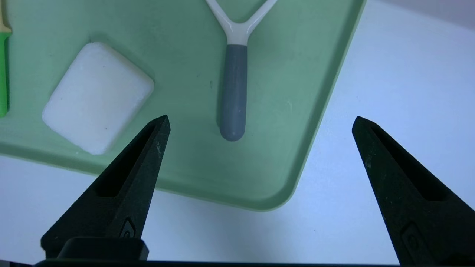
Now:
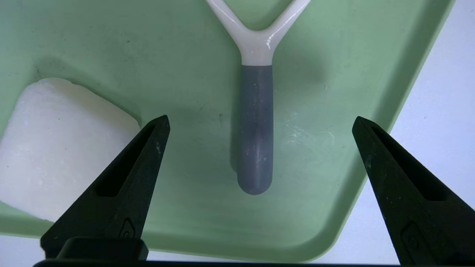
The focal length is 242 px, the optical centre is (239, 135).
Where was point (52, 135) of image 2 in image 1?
[97, 78]
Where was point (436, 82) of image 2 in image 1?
[361, 70]
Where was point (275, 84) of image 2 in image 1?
[249, 62]
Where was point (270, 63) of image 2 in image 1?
[246, 46]
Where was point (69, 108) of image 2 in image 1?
[111, 60]
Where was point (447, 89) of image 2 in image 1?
[369, 75]
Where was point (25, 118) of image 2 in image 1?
[81, 64]
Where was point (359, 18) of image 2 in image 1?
[306, 21]
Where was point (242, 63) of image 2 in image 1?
[227, 45]
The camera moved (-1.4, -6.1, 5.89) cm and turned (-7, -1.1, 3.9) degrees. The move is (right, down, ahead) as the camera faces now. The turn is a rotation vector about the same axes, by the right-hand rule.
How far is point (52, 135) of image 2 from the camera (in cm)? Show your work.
Same point in image 1: (97, 78)
Lens distortion: small
With the camera's turn undone = (97, 78) rotated by (7, 1.1, -3.9) degrees = (94, 57)
Disparity in y = 57 - 135 = -78 px
Pixels from centre = 57 - 135 = -78 px
Depth = (focal length * move down - pixels from centre * move ahead) / disparity = (242 * (-6.1) - (-78) * 5.89) / (-78) = (-1476.2 - (-459.42)) / (-78) = -1016.78 / (-78) = 13.0 cm
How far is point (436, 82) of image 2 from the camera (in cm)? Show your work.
Same point in image 1: (361, 70)
Lens distortion: small
With the camera's turn undone = (361, 70) rotated by (7, 1.1, -3.9) degrees = (366, 27)
Disparity in x = 366 - 436 = -70 px
Pixels from centre = 366 - 239 = 127 px
Depth = (focal length * move right - pixels from centre * move ahead) / disparity = (242 * (-1.4) - 127 * 5.89) / (-70) = (-338.8 - 748.03) / (-70) = -1086.83 / (-70) = 15.5 cm
